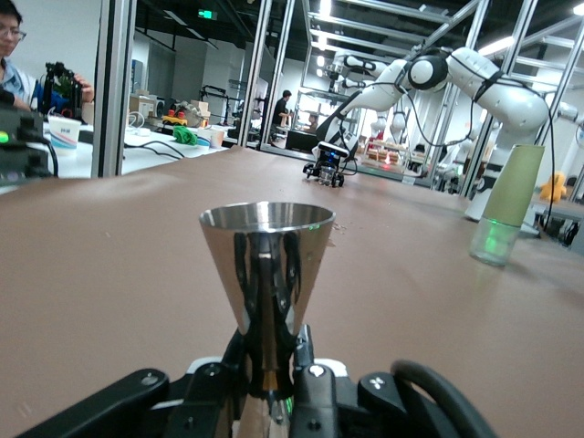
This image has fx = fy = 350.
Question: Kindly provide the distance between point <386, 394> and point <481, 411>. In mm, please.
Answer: approx. 230 mm

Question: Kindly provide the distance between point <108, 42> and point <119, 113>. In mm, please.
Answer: approx. 115 mm

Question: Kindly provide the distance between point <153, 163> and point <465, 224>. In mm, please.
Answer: approx. 943 mm

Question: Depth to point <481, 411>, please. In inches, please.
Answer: approx. 10.9 in

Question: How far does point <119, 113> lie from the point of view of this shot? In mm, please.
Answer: approx. 634 mm

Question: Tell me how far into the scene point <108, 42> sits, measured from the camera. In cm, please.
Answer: approx. 58.4 cm

